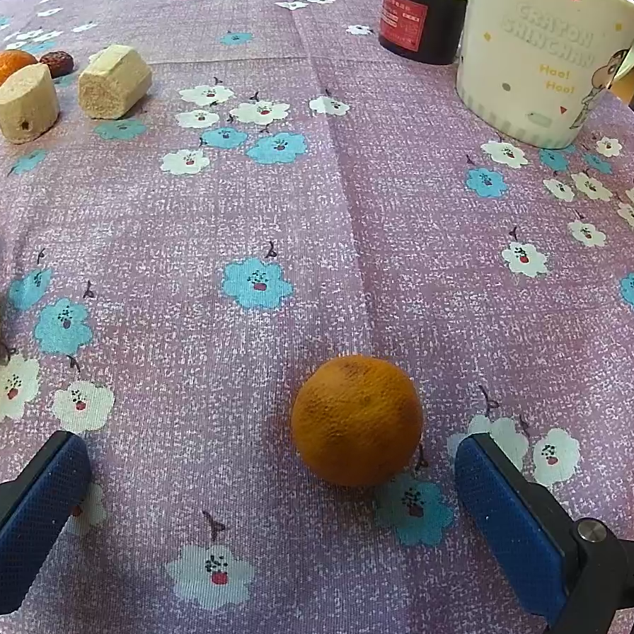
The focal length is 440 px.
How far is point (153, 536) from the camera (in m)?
0.098
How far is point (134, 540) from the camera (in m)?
0.097
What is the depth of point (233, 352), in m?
0.128
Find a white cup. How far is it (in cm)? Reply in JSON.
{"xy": [548, 37], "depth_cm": 14.1}
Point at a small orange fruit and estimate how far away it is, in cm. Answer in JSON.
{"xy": [356, 414], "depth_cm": 9.1}
